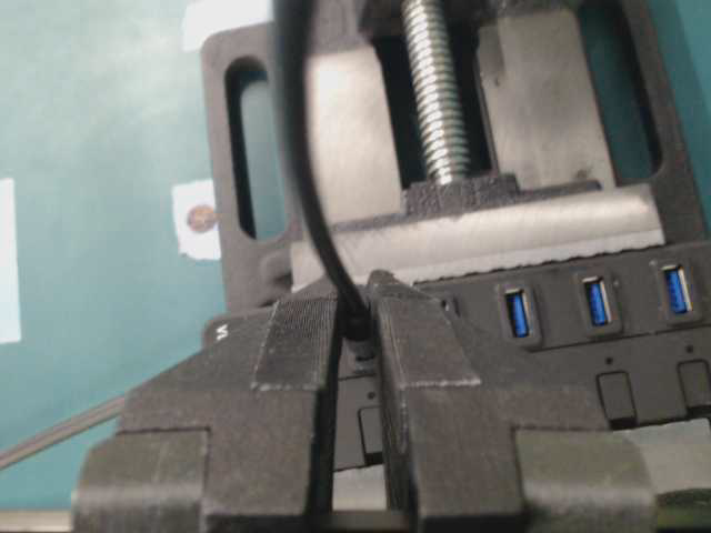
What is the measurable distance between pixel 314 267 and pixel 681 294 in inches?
3.86

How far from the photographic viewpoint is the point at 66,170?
0.27 metres

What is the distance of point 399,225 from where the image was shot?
202 millimetres

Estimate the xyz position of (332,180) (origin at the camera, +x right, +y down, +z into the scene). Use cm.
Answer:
(-0.6, -3.1, 23.1)

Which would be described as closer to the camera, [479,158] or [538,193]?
[538,193]

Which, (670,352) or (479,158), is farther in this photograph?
(479,158)

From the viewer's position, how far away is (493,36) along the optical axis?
23.7 centimetres

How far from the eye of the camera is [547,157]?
0.23 m

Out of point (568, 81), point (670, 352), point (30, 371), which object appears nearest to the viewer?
point (670, 352)

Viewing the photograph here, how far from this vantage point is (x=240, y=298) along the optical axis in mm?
247

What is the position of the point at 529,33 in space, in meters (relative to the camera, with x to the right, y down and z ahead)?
(0.058, -0.079, 0.236)

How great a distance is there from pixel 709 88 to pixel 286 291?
0.17 meters

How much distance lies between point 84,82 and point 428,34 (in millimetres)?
139

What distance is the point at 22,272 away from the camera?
267mm

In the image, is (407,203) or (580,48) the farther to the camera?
(580,48)

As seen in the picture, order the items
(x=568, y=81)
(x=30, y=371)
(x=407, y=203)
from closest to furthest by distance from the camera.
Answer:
(x=407, y=203)
(x=568, y=81)
(x=30, y=371)

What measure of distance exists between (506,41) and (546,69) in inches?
0.63

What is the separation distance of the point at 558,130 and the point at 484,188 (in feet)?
0.13

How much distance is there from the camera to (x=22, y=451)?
0.726 ft

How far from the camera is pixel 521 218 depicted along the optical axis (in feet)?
0.65

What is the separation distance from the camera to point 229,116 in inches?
10.40

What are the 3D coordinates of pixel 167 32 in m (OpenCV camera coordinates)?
(-0.072, -0.095, 0.281)
